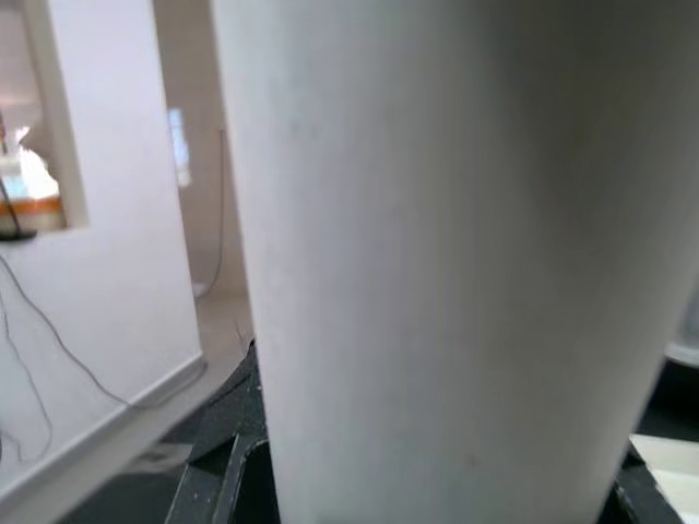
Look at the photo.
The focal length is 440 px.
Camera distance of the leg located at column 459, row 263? 43 mm
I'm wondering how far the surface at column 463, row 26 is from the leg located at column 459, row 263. 21 mm
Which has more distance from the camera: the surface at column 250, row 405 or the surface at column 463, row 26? the surface at column 250, row 405
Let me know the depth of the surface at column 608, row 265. 43 mm
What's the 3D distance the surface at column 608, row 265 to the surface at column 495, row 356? 14 mm
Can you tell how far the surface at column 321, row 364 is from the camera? 51 mm
